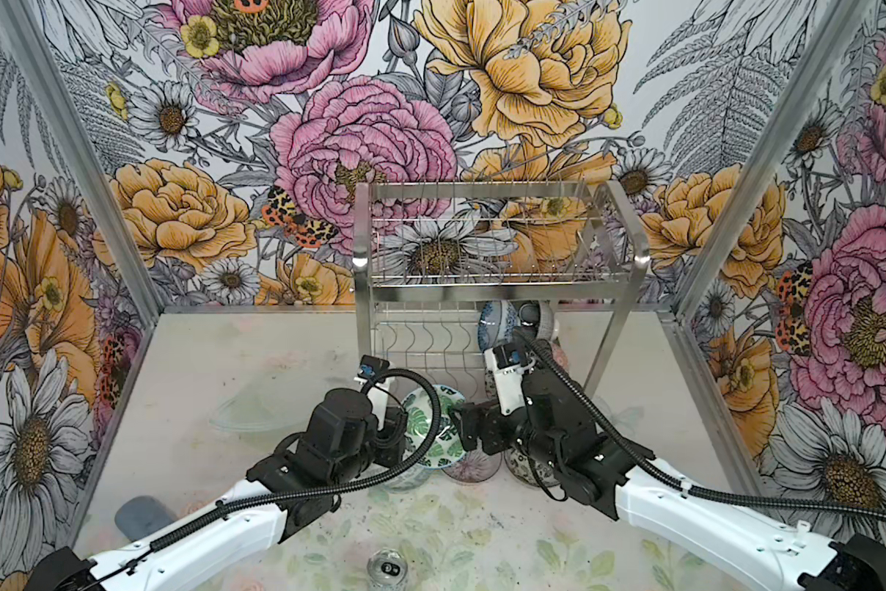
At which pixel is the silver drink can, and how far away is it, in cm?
(387, 568), 72.8 cm
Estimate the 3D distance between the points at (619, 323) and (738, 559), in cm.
41.7
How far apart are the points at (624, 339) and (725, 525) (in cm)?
40.1
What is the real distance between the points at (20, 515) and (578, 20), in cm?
111.4
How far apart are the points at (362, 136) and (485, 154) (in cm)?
22.1
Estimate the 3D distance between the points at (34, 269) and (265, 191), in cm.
40.1
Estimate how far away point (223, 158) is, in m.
0.99
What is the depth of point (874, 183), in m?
0.79
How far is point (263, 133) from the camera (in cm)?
95.7
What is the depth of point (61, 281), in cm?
92.9
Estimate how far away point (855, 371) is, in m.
0.82
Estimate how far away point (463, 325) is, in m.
1.15
